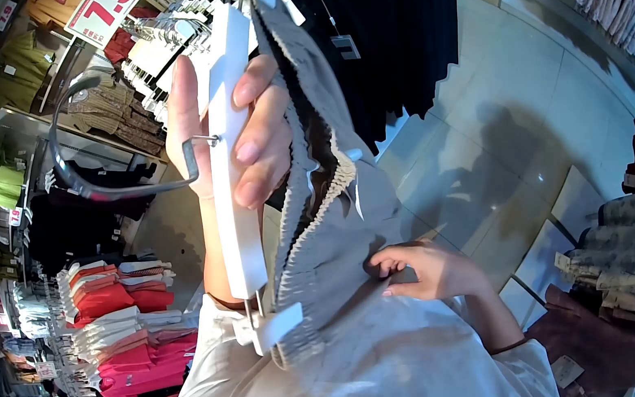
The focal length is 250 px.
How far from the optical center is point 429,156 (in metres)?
1.325

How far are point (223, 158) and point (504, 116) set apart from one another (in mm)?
1670

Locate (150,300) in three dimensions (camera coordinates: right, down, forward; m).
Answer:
(-0.908, 0.542, 1.058)

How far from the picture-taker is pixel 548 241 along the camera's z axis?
37.52 inches

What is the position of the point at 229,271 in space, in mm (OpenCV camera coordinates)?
(-57, 47, 150)

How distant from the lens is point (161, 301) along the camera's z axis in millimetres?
1186

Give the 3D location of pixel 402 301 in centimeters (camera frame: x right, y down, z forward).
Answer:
(12.6, 15.3, 33.8)

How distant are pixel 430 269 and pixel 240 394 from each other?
10.62 inches

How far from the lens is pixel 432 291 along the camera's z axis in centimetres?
29.0

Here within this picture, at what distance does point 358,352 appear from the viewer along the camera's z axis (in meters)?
0.242

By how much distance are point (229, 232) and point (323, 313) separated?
0.492 ft

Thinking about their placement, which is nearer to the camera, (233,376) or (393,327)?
(233,376)

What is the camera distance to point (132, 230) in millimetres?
2229

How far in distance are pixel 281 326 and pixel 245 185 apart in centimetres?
12.0

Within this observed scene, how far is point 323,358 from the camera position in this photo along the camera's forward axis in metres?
0.232

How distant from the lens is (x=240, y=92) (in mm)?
136

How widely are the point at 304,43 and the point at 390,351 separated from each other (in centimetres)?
33.8

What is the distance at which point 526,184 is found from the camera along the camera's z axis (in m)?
1.072

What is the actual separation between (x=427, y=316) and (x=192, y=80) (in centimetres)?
37.8
